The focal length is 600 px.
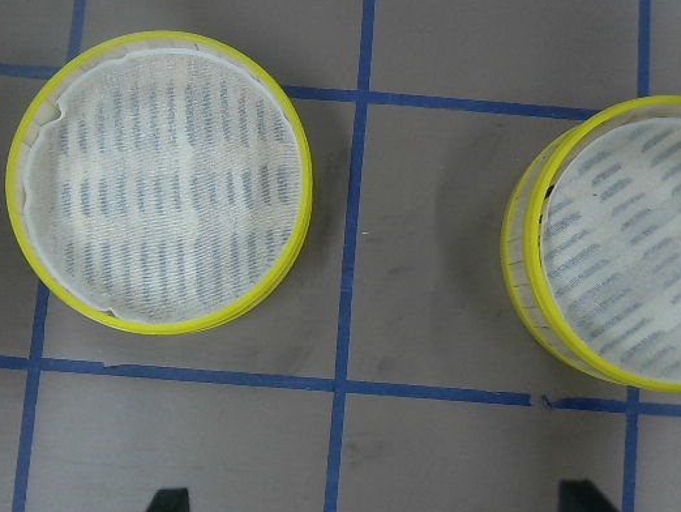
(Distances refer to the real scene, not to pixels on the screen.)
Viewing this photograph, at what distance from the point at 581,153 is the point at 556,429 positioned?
22.1cm

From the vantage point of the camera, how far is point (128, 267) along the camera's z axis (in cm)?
46.1

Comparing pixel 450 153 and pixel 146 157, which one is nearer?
pixel 146 157

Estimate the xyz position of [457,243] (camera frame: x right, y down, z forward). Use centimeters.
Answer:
(9.6, -1.0, 50.1)

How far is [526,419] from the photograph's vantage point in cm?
48.8

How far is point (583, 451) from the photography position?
0.487m

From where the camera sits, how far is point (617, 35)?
0.522 m

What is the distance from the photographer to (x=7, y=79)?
1.630 ft

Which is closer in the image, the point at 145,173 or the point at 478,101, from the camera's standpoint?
the point at 145,173

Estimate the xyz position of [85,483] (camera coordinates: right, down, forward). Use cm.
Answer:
(-20.2, 18.0, 46.9)

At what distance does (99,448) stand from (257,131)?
28.0 cm

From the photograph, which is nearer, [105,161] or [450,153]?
[105,161]

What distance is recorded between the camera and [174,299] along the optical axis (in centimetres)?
46.0

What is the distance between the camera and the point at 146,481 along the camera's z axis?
47.1 cm

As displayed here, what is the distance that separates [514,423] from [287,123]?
0.980 ft

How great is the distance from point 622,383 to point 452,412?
129 millimetres

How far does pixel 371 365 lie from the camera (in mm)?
486

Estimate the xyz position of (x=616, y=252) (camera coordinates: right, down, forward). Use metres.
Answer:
(0.219, -0.003, 0.483)

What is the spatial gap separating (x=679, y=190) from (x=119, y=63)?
0.451 meters

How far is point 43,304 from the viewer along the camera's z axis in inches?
18.91

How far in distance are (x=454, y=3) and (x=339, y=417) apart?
1.177 feet
